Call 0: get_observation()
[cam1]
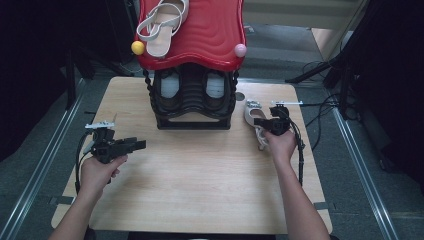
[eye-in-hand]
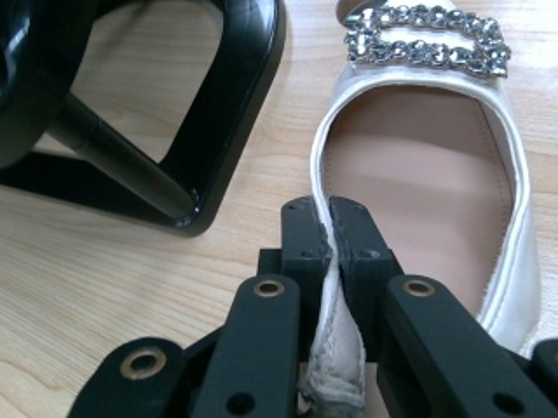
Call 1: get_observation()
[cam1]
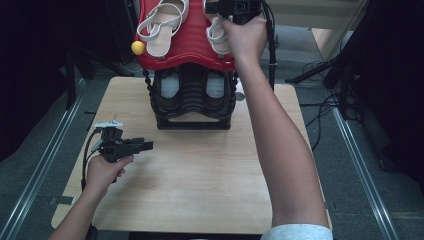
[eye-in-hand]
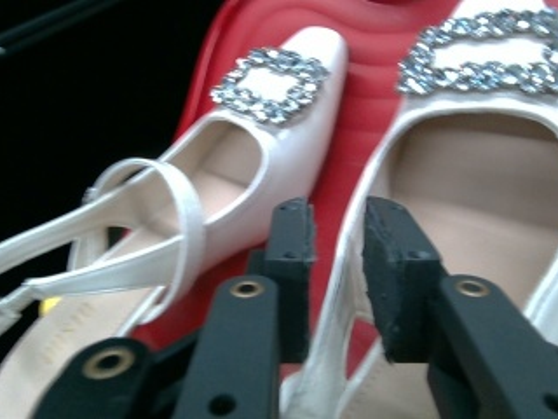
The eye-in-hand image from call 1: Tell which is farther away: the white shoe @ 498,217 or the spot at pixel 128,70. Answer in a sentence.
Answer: Of the two, the white shoe @ 498,217 and the spot at pixel 128,70, the farther is the spot at pixel 128,70.
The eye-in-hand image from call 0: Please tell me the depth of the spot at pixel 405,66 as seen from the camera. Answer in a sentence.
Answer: The distance between the camera and the spot at pixel 405,66 comes out to 0.125 m.
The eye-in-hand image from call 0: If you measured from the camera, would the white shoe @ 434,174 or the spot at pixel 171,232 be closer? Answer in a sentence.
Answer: Of the white shoe @ 434,174 and the spot at pixel 171,232, the camera is closer to the white shoe @ 434,174.
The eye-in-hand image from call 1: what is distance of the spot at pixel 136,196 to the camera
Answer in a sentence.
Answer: The spot at pixel 136,196 appears at a camera distance of 0.197 m.
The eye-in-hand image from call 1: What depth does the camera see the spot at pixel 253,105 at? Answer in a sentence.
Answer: The camera is separated from the spot at pixel 253,105 by 0.176 m.
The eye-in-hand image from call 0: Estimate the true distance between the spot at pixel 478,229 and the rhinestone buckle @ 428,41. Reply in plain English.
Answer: Straight-line distance, the spot at pixel 478,229 to the rhinestone buckle @ 428,41: 0.070 m.
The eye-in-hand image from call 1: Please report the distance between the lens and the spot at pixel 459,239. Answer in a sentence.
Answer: The camera is separated from the spot at pixel 459,239 by 0.150 m.
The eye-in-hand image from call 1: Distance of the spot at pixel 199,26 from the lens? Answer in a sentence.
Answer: The depth of the spot at pixel 199,26 is 1.187 m.
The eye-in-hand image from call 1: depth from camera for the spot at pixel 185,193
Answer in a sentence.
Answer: Seen from the camera, the spot at pixel 185,193 lies at a depth of 0.154 m.
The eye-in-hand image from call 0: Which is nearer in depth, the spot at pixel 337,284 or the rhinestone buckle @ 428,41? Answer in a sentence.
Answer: Between the spot at pixel 337,284 and the rhinestone buckle @ 428,41, the one more in the foreground is the spot at pixel 337,284.
